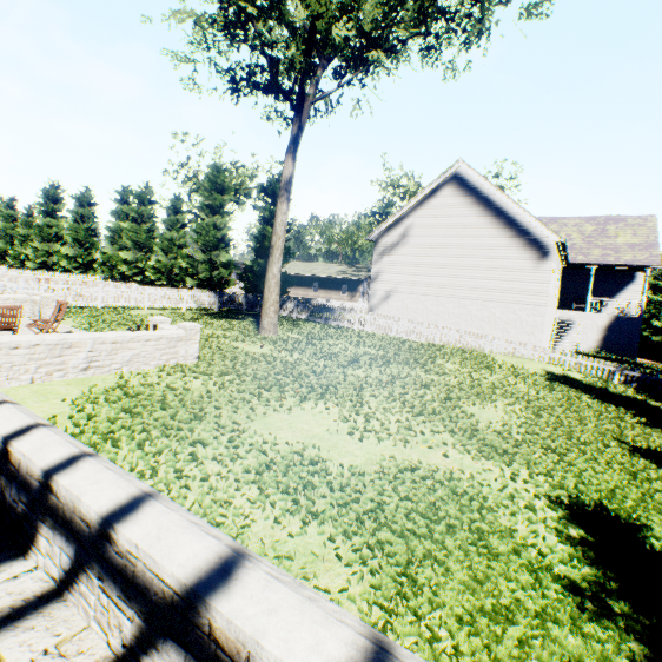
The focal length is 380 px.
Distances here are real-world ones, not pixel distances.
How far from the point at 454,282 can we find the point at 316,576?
20.3m

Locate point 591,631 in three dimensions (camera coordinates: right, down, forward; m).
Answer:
(2.32, 2.67, 3.49)

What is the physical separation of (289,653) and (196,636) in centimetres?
60

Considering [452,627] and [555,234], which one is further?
[555,234]

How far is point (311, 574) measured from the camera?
11.5 feet

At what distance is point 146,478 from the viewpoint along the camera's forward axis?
4.43 metres

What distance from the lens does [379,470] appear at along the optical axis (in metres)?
5.61

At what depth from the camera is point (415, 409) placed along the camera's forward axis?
8.42 m

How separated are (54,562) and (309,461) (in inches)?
126

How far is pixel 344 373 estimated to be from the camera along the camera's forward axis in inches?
416

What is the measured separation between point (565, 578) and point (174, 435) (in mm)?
5105

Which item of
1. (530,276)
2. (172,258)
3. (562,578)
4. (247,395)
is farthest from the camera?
(172,258)

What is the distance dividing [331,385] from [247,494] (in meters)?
4.96

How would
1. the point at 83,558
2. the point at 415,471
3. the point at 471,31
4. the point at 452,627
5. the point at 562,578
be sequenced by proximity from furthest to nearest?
the point at 471,31 → the point at 415,471 → the point at 562,578 → the point at 452,627 → the point at 83,558

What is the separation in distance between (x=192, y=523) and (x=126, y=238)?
4625 centimetres

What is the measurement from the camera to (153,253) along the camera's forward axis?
138ft

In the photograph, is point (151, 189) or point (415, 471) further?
point (151, 189)

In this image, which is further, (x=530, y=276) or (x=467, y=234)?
(x=467, y=234)

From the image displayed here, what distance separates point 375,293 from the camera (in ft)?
80.5

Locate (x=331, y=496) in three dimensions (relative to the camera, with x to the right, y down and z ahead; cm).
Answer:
(1, 201, 470)

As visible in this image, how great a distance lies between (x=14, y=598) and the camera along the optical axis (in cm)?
255

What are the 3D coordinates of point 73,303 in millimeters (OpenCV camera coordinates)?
(-13277, -1466, 19386)

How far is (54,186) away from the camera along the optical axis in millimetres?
50982
